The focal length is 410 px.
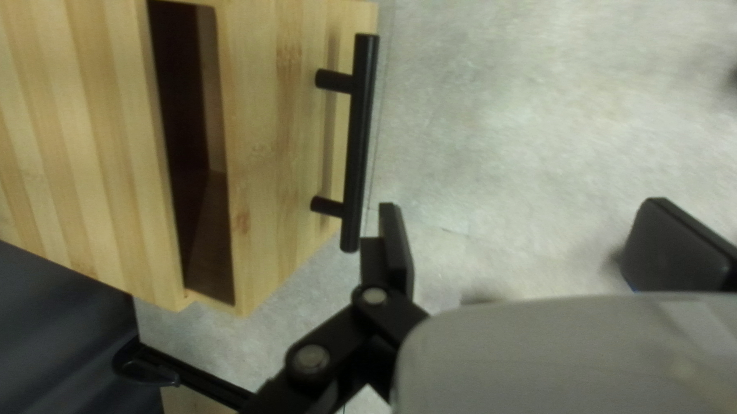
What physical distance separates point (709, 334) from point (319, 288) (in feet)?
1.13

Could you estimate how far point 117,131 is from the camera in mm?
187

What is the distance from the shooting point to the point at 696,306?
0.262ft

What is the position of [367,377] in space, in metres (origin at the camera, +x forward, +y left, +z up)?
(0.106, 0.000, -0.043)

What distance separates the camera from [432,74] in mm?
283

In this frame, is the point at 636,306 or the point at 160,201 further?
the point at 160,201

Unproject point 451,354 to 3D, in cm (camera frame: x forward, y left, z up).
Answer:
(7.3, -1.5, -2.5)

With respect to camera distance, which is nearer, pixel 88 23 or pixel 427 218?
pixel 88 23

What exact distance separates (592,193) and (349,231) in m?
0.16

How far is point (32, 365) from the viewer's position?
56.0cm

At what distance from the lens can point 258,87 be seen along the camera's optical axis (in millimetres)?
174

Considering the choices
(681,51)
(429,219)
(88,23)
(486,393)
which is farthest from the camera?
(429,219)

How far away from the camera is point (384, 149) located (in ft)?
1.04

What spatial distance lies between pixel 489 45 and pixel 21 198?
0.975 ft

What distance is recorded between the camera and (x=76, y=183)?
0.21m

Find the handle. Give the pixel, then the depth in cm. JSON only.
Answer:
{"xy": [358, 145], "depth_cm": 21.3}

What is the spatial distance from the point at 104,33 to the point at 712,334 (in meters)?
0.21

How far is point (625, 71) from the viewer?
0.24m
